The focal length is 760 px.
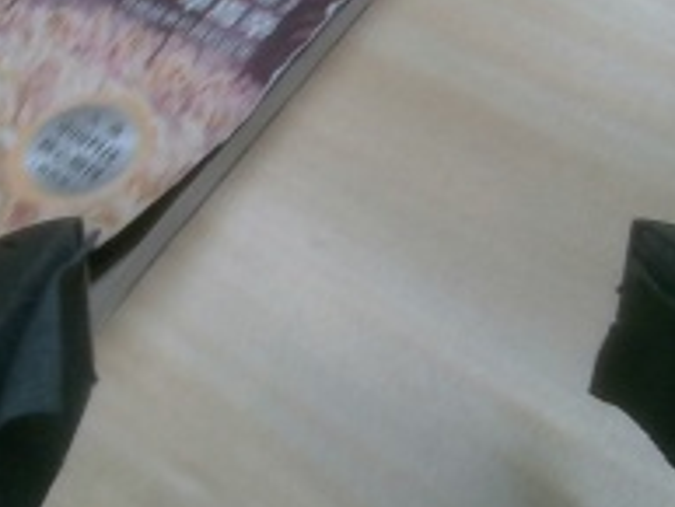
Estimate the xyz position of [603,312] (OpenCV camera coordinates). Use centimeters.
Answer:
(4.8, 1.1, 14.4)

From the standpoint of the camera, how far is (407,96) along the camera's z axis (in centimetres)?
16.6

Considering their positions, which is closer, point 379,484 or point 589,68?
point 379,484

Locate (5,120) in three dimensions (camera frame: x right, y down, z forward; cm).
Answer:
(-7.0, -2.8, 15.4)

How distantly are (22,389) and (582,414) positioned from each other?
0.097 m

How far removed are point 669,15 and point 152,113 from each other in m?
0.119

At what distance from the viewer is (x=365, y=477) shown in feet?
0.431

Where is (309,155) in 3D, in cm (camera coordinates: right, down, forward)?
(-0.6, -2.1, 16.0)

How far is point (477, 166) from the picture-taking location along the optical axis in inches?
6.22

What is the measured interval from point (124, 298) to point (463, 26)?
0.320ft

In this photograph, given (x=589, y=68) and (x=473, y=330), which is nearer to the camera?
(x=473, y=330)

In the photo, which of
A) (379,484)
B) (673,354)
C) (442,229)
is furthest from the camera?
(442,229)

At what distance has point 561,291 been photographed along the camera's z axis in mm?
146

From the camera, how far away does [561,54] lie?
6.73 inches

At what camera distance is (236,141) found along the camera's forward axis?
6.07 inches

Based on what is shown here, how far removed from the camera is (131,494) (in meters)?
0.130

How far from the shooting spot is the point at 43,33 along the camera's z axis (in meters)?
0.165

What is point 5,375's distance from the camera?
7.1cm

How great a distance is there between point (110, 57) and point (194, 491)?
9.2cm

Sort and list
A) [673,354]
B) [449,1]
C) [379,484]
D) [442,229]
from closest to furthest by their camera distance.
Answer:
[673,354] < [379,484] < [442,229] < [449,1]

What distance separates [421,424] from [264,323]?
0.034m

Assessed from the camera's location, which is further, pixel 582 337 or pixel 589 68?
pixel 589 68

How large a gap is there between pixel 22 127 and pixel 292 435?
0.084 m
